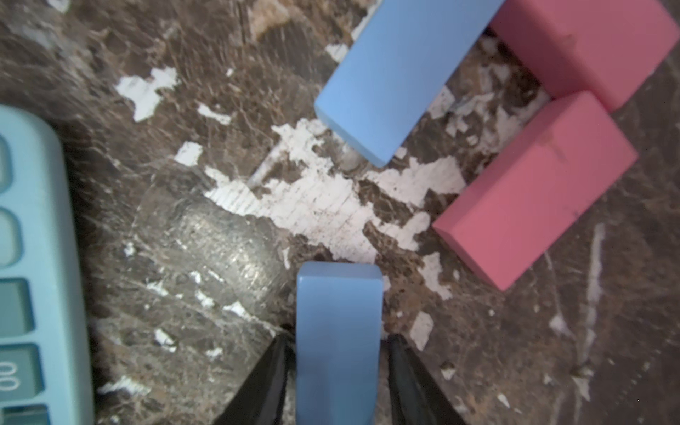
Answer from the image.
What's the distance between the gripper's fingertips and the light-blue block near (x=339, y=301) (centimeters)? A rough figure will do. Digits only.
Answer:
3
